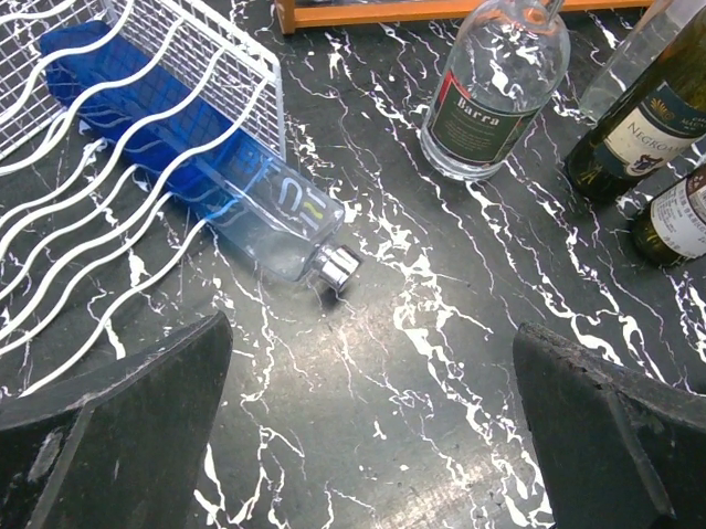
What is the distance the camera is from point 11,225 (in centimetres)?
41.4

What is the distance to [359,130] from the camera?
1.603ft

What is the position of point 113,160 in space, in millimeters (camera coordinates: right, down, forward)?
(-160, -70, 328)

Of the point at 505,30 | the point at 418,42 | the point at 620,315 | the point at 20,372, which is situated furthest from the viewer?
the point at 418,42

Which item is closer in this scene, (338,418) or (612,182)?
(338,418)

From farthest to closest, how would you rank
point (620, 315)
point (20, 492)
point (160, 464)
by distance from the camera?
1. point (620, 315)
2. point (160, 464)
3. point (20, 492)

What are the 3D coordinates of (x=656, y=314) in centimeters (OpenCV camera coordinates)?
(30.0, 4.9, 45.3)

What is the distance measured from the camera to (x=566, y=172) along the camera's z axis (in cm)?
50.0

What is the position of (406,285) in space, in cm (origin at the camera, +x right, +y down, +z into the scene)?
(4.9, 1.9, 43.4)

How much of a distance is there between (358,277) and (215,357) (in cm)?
29.6

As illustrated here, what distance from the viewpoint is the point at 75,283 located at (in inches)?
15.27

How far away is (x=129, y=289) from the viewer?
406 mm

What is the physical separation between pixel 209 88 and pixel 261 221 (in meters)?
0.122

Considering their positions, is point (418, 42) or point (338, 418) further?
point (418, 42)

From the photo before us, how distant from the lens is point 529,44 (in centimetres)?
34.7

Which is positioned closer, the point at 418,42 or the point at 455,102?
the point at 455,102

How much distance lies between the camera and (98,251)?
0.414 m

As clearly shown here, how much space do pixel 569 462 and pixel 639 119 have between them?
38.8 centimetres

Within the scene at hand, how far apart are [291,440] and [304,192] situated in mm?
195

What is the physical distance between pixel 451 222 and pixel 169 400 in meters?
0.387

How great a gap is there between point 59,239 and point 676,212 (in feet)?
1.775

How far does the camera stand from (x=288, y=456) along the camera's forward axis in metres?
0.373

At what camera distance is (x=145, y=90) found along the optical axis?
0.383 m
